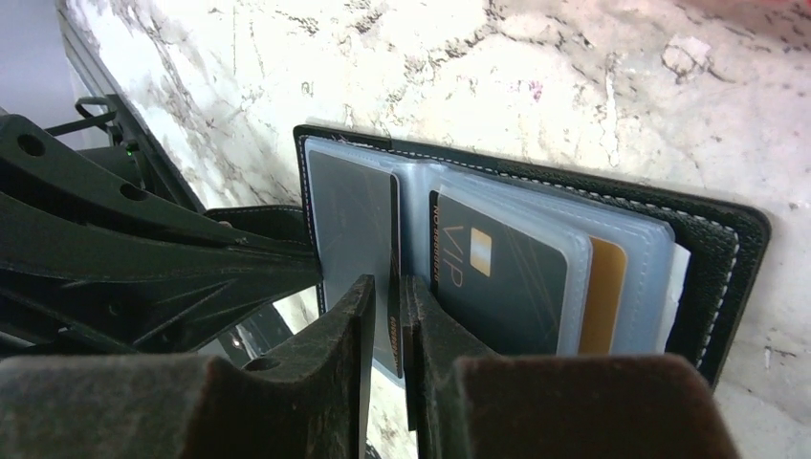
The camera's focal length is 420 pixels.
> Suppose the card holder near column 722, row 229 gets bumped rightward in the photo. Does that move it toward the centre?
1. yes
2. no
2
> Starting at the middle of the photo, does the path to the card holder near column 722, row 229 head towards or away from the left border?
1. away from
2. towards
1
